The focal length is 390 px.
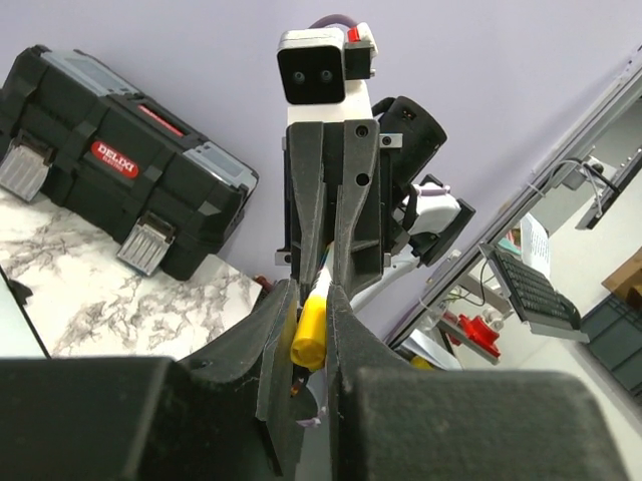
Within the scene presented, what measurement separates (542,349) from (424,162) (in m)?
2.854

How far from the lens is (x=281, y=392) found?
0.343ft

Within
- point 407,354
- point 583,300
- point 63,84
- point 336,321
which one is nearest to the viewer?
point 336,321

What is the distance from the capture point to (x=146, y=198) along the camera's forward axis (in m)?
0.635

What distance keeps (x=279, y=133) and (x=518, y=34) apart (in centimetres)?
47.7

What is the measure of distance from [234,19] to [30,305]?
0.585 metres

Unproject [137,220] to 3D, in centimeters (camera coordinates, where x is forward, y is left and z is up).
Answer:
(64.5, 30.7, 4.0)

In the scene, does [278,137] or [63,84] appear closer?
[63,84]

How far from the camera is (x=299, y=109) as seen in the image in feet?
0.876

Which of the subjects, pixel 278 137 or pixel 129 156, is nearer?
pixel 129 156

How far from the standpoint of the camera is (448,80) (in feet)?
2.409

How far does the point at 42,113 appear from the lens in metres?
0.600

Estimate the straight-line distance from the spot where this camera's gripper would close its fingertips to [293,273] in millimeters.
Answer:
104

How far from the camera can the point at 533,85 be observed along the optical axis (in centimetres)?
73.0

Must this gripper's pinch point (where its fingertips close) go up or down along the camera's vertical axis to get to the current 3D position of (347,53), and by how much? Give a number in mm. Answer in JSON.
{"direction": "up", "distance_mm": 144}

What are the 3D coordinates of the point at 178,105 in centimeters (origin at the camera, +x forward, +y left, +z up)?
(78.5, 29.3, 28.1)

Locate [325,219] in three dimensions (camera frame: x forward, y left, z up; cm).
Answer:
(23.1, -0.1, 1.5)

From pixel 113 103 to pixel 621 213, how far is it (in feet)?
10.506

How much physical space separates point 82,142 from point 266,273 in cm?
45.6

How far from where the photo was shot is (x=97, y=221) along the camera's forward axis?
68.4 cm

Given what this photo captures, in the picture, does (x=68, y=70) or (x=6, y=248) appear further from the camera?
(x=68, y=70)

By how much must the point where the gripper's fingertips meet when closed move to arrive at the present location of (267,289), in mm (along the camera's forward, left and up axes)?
(736, 120, -80)

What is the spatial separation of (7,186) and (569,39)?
0.992 meters

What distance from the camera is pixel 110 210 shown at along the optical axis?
0.664 meters

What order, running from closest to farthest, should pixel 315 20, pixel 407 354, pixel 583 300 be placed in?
pixel 315 20, pixel 407 354, pixel 583 300

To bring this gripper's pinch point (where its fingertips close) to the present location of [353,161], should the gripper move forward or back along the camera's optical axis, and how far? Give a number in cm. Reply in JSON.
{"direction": "forward", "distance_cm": 8.2}

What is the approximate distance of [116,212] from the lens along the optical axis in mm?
664
